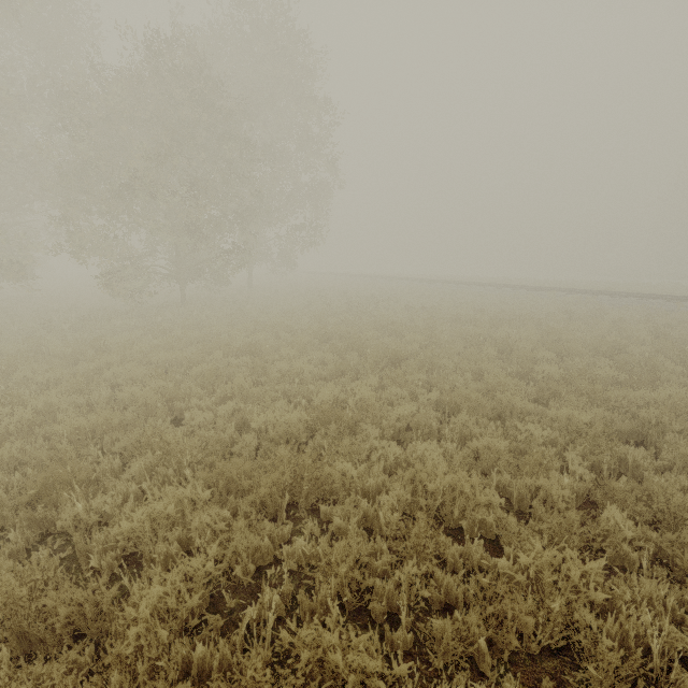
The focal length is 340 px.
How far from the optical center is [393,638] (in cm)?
284

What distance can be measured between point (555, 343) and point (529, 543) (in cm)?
812

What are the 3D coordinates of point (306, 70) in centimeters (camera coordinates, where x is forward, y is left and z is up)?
(1973, 213, 1569)

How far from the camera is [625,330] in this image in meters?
12.2

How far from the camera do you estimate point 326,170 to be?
26094 millimetres

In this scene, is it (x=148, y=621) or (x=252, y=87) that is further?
(x=252, y=87)

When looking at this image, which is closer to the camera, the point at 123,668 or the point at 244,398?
the point at 123,668

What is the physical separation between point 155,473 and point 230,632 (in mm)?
2394

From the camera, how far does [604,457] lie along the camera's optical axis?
4918 mm

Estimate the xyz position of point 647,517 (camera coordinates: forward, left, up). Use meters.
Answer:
(3.96, -3.50, -2.00)

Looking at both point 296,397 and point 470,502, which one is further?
point 296,397

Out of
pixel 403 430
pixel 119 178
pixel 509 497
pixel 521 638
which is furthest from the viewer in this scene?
pixel 119 178

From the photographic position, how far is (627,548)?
11.7 ft

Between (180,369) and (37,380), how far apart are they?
10.1 feet

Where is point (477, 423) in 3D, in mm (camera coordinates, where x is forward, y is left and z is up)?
(6309, -2454, -1449)

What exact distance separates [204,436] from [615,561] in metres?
5.64

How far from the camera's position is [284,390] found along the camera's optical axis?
7793 mm

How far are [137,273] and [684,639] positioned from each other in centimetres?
1928

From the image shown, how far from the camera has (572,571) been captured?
2939mm

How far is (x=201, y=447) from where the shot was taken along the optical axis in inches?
212

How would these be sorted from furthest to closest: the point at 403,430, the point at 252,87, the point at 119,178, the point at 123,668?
1. the point at 252,87
2. the point at 119,178
3. the point at 403,430
4. the point at 123,668

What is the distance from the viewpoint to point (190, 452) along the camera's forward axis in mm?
4793
